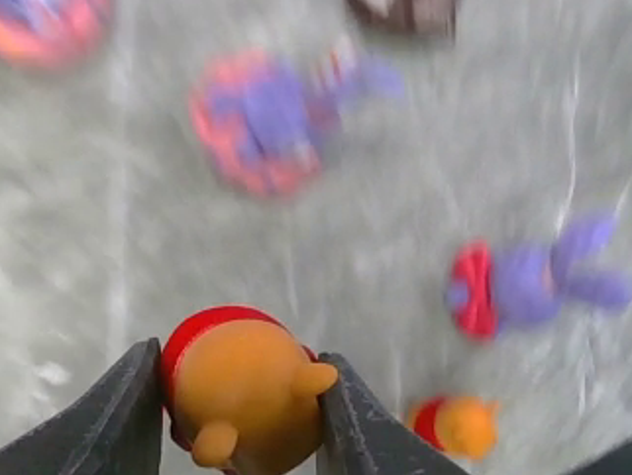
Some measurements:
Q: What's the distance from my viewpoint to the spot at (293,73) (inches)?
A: Approximately 13.4 in.
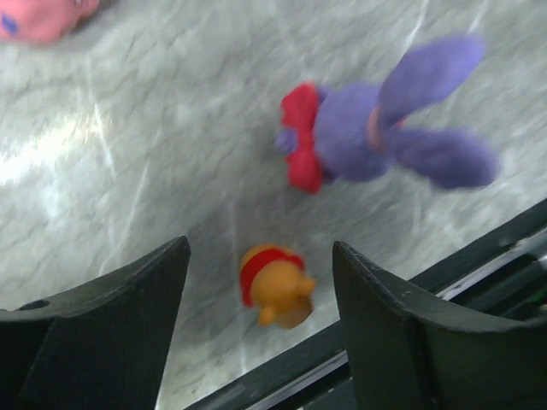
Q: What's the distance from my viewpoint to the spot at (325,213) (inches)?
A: Approximately 6.6 in.
